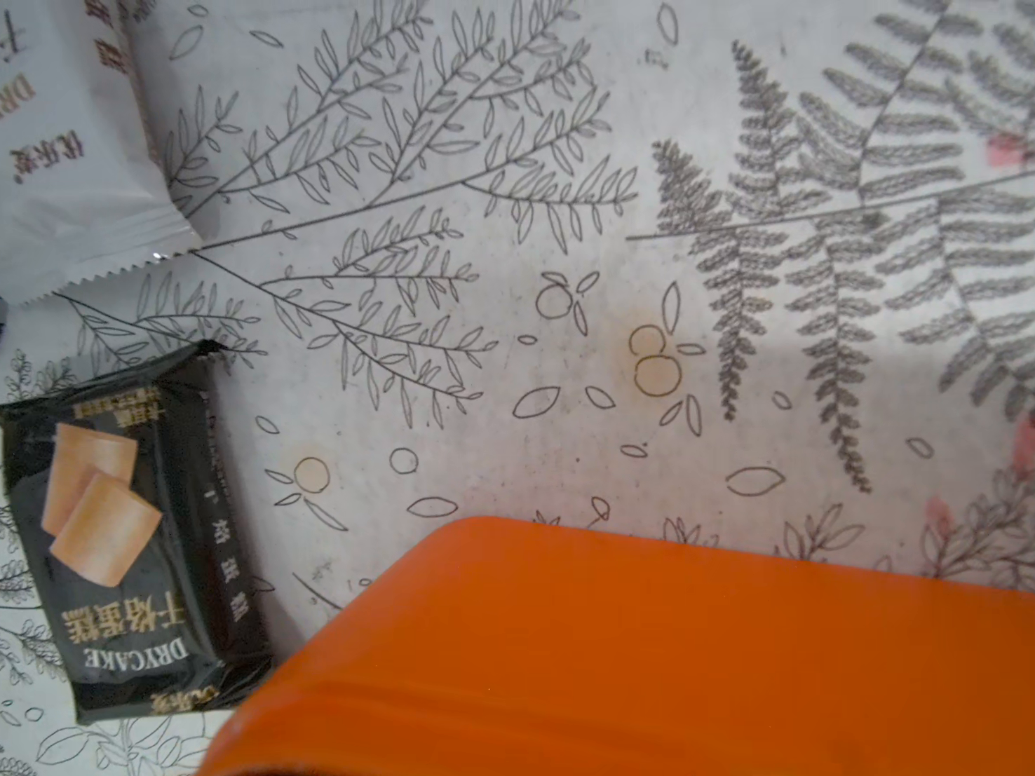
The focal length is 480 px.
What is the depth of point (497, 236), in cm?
9.3
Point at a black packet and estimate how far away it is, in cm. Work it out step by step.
Location: (165, 643)
Endpoints: (106, 376), (169, 712)
Span in the image = sqrt((169 - 106)^2 + (712 - 376)^2) = 342 px
Real span ≈ 6.8 cm
Distance = focal length * real span / span in the image = 480 * 6.8 / 342 = 9.5 cm
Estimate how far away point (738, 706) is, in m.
0.053
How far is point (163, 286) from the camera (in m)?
0.106
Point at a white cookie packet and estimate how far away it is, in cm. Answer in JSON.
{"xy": [10, 77], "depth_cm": 8.6}
